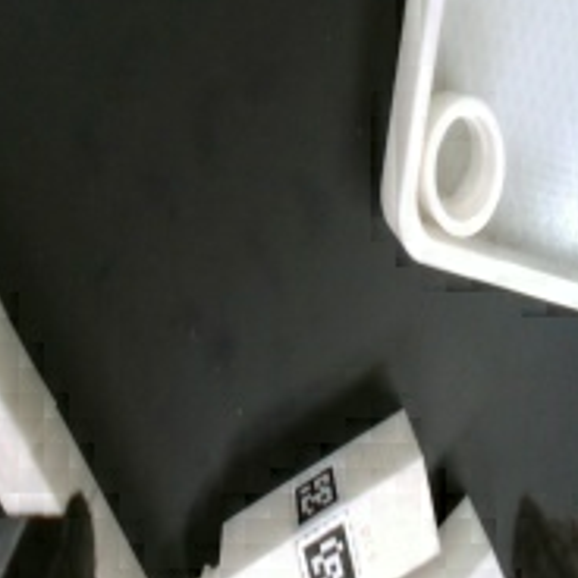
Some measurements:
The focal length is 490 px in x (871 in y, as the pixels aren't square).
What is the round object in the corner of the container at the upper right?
A white ring, like a roll of tape
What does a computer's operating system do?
It manages the computer's hardware and lets other programs run on it.
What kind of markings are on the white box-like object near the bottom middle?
Black-and-white square codes
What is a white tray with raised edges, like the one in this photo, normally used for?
It is normally used for holding or carrying items.
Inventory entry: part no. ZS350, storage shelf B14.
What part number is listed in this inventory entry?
The part number listed is ZS350.
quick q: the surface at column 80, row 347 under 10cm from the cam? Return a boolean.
False
